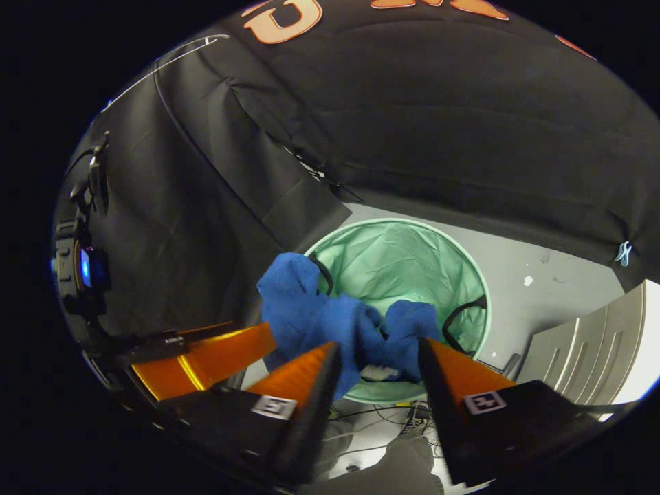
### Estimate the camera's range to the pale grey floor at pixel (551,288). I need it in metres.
About 0.541 m.

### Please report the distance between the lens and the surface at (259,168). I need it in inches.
About 36.9 in.

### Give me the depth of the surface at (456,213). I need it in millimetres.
About 828 mm.

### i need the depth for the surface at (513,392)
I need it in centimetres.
About 4.8 cm.

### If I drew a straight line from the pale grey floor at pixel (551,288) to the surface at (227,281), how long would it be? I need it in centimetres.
About 151.6 cm.

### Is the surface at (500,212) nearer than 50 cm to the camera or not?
Nope.

